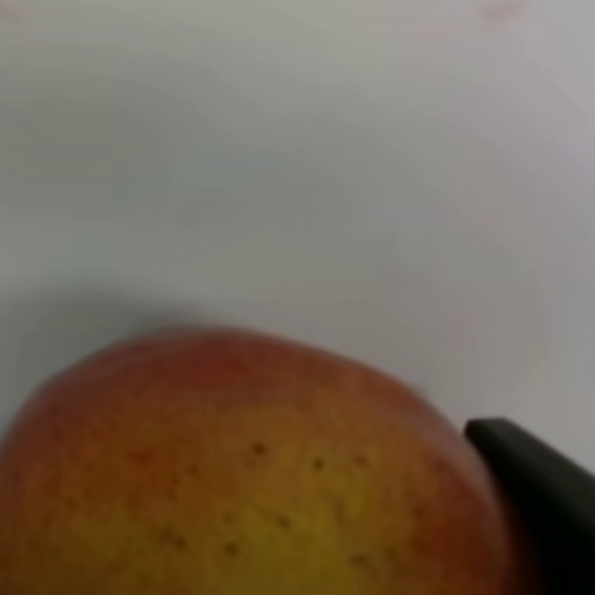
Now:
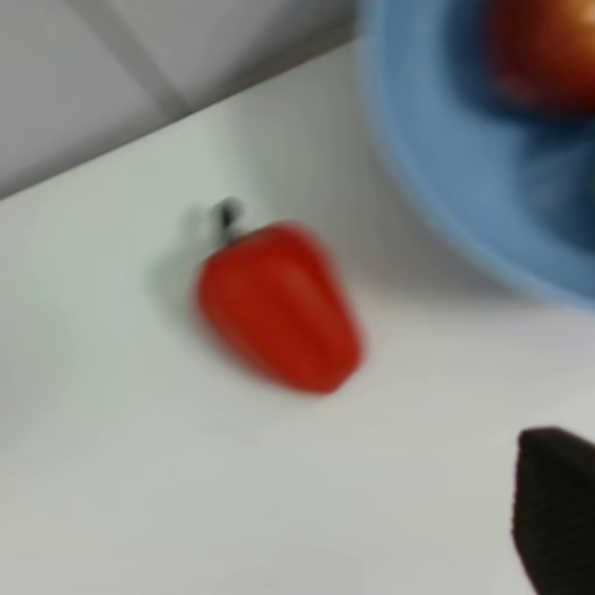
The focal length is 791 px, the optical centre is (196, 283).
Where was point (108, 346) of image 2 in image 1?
out of view
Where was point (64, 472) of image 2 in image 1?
out of view
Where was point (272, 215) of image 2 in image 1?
out of view
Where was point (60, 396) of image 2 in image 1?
out of view
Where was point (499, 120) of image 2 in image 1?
out of view
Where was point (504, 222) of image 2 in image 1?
out of view
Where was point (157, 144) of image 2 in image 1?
out of view
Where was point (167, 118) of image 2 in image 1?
out of view
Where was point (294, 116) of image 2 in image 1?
out of view
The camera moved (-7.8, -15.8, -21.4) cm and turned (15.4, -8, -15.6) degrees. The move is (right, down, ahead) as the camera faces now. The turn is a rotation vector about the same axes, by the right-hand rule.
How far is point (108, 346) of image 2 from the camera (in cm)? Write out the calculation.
Same point in image 1: out of view, so can't triangulate
Depth ≈ 40.2 cm
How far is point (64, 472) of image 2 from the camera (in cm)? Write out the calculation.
Same point in image 1: out of view, so can't triangulate
Depth ≈ 39.8 cm
